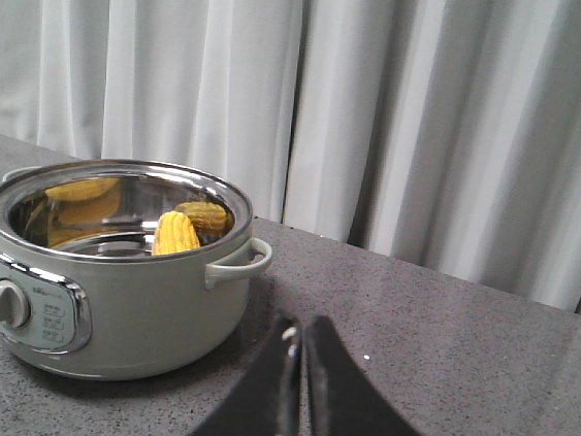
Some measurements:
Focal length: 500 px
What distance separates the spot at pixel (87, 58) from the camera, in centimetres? approximately 89.3 cm
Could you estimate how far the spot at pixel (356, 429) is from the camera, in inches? approximately 2.7 in
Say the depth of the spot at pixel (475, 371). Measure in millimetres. approximately 539 mm
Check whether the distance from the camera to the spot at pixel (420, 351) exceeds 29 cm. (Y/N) Y
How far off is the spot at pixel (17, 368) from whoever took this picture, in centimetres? approximately 46.4 cm
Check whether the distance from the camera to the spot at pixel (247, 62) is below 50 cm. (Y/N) N
